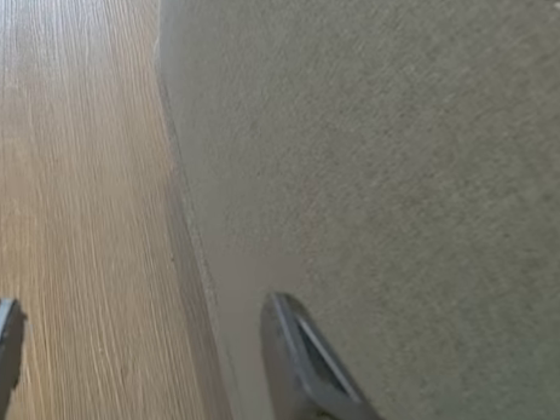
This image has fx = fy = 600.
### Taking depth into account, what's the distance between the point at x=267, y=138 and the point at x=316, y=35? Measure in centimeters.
Approximately 4.6 centimeters

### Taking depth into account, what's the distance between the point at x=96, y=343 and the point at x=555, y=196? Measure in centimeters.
Approximately 34.5 centimeters

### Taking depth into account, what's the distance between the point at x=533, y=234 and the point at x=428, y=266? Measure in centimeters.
Approximately 3.1 centimeters

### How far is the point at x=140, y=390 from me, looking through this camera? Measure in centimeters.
Approximately 39.8 centimeters

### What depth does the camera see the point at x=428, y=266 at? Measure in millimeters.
Approximately 163 millimeters

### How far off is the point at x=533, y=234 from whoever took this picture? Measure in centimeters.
Approximately 13.7 centimeters

